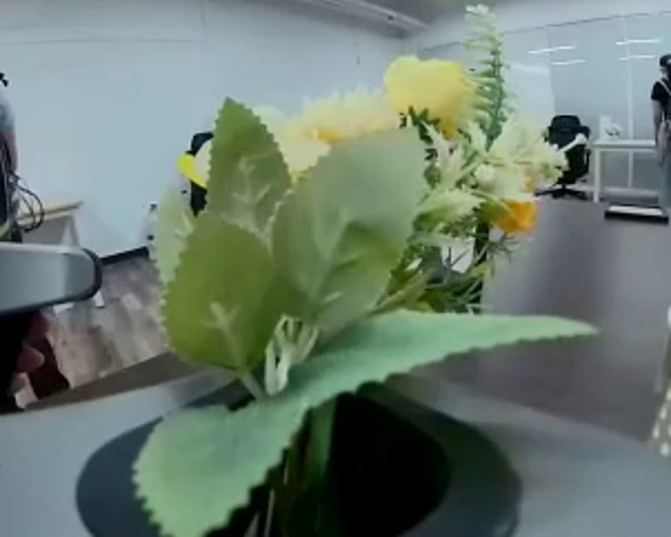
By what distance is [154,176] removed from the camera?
3031 mm

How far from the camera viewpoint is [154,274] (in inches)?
104.75

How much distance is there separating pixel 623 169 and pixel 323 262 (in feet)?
15.537

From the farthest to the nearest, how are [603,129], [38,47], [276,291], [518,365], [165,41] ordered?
[603,129] → [165,41] → [38,47] → [518,365] → [276,291]

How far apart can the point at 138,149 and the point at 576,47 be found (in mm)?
5388

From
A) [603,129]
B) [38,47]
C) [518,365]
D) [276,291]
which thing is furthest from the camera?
[603,129]

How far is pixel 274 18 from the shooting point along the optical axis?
3401mm

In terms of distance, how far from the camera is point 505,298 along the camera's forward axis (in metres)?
0.440

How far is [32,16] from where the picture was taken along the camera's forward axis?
71.25 inches

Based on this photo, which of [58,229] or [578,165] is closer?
[58,229]

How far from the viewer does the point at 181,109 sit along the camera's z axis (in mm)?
3022

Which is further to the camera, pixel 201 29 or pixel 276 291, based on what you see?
pixel 201 29

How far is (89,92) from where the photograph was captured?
2402 millimetres

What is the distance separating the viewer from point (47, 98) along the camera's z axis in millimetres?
2167

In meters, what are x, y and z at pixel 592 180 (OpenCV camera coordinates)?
(2.935, -0.873, 3.258)

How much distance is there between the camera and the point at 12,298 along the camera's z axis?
0.346 feet

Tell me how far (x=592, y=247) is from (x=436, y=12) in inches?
226.86

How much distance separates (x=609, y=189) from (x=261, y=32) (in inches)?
182.56

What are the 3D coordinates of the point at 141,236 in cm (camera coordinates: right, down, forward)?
(-196.2, -27.3, 308.7)

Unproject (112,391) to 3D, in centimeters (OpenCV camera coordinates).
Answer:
(-22.4, 13.5, 30.4)

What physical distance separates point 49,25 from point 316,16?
3.295 m

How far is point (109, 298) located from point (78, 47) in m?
2.385

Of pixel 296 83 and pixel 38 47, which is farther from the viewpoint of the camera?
pixel 296 83
